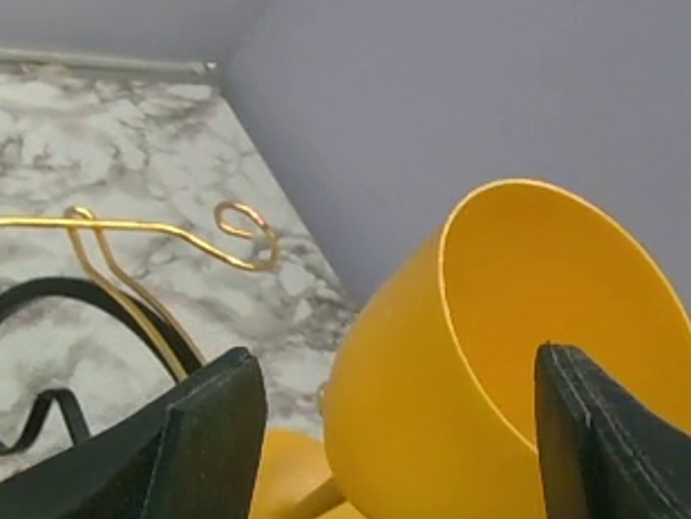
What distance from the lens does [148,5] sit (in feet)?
3.12

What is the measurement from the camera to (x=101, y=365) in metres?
0.73

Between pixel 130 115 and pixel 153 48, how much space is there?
0.12 metres

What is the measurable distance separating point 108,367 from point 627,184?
0.52 metres

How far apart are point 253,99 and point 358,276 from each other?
10.48 inches

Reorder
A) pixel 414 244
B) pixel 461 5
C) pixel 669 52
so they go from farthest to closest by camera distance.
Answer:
pixel 414 244 → pixel 461 5 → pixel 669 52

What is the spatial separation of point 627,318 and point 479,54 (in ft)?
2.44

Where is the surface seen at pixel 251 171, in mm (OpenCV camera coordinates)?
(-106, -102, 1034)

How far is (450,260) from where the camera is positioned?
0.782 ft

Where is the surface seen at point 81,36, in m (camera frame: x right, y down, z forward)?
(-0.271, -0.230, 0.937)

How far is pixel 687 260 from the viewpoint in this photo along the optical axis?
0.84 meters

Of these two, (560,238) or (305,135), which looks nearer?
(560,238)

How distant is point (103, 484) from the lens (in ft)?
0.29

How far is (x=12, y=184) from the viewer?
77.8 cm

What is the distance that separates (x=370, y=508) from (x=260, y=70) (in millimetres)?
929

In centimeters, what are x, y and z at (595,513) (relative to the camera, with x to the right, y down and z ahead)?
(2.7, 2.8, 9.3)

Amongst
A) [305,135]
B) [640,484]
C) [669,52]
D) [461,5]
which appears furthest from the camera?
[305,135]

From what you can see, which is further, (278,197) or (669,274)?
(278,197)

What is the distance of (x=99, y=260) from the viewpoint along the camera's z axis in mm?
794

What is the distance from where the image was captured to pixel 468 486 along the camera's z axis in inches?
7.95

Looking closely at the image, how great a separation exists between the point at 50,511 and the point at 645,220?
33.39 inches

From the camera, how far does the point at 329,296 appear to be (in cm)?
99.4

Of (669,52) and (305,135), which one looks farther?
(305,135)
